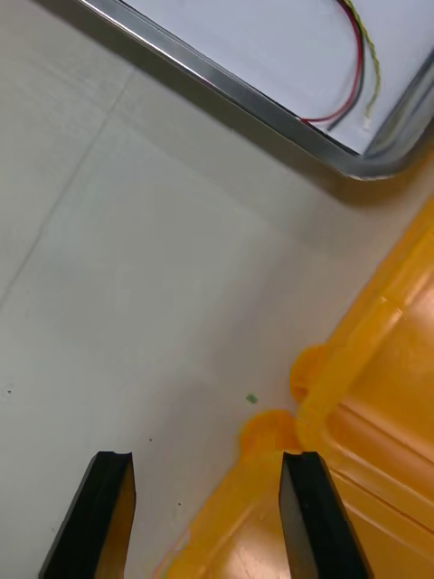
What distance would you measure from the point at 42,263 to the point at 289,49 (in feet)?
0.72

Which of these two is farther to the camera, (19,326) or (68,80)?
(19,326)

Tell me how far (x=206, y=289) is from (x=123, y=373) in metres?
0.09

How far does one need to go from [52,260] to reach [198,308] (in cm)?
10.8

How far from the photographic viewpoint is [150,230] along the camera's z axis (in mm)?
247

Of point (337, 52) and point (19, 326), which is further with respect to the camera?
point (19, 326)

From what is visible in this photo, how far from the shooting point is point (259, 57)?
231mm

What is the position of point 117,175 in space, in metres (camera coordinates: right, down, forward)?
(-0.063, -0.078, 0.243)

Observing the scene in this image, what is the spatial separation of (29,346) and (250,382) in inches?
6.45

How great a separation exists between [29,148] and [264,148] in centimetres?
16.0

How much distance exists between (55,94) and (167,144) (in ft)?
0.27

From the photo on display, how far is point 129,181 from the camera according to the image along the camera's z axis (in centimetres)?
24.3

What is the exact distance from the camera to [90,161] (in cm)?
24.2

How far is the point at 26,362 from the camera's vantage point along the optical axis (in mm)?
262

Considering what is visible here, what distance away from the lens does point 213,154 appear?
0.788 feet

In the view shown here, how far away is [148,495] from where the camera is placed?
0.27 m

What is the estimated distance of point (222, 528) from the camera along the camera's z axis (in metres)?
0.20

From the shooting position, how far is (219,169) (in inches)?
9.50

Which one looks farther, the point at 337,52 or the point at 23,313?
the point at 23,313

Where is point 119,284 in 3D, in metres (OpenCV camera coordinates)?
(-0.063, -0.003, 0.252)

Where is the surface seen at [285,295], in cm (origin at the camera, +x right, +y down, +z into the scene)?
(5.3, 0.4, 25.0)
